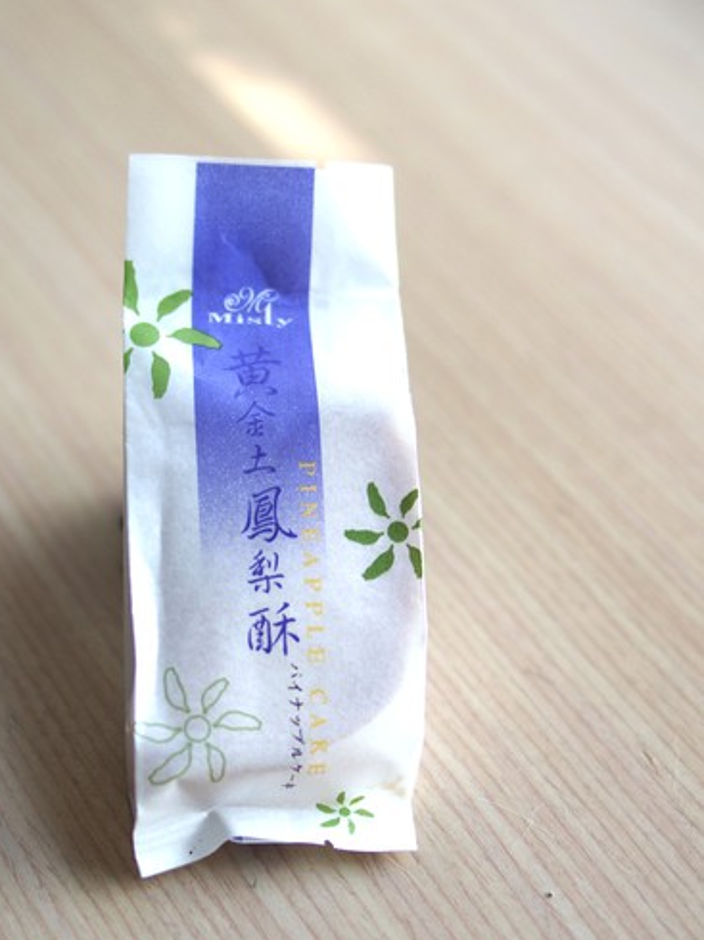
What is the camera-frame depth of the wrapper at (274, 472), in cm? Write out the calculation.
Edges: (265, 161), (279, 845)
True size across the view ~ 13.3 cm
Size in the image = sqrt((279 - 265)**2 + (845 - 161)**2) = 684 px
Focal length ~ 1570 px
Distance from the camera = focal length * true size / size in the image = 1570 * 13.3 / 684 = 30.5 cm
